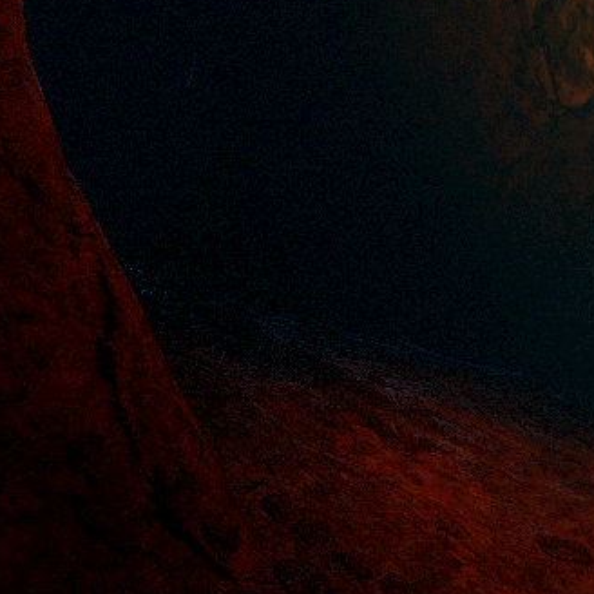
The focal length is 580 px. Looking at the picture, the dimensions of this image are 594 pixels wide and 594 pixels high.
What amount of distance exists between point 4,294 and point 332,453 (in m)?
1.70

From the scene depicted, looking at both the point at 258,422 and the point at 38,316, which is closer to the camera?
the point at 38,316

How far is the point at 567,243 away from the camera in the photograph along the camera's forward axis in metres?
7.19

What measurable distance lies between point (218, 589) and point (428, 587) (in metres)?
0.81

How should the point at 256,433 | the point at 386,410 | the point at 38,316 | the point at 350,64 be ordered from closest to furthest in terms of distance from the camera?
the point at 38,316, the point at 256,433, the point at 386,410, the point at 350,64

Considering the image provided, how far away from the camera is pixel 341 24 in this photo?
6744 mm

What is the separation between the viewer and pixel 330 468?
2499mm

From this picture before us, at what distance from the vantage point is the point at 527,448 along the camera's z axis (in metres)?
4.13

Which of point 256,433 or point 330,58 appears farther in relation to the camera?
point 330,58

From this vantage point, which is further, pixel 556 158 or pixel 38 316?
pixel 556 158

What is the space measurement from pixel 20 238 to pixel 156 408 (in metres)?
0.56

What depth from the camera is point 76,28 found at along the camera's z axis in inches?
266

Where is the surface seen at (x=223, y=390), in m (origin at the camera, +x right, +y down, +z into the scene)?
(-0.35, 0.48, 2.93)

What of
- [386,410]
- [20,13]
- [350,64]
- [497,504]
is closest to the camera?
[20,13]

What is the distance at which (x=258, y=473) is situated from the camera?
7.13ft

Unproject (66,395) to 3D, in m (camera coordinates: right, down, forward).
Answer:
(-0.56, 0.25, 1.47)

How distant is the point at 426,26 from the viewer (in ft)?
21.8

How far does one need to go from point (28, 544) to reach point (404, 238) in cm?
661

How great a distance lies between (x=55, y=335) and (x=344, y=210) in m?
6.05

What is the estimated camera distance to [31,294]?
154 centimetres

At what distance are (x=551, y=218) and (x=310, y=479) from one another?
5970 millimetres

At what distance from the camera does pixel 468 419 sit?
13.7 feet

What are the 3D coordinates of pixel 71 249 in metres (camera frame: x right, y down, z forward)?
(-0.62, -0.12, 1.71)
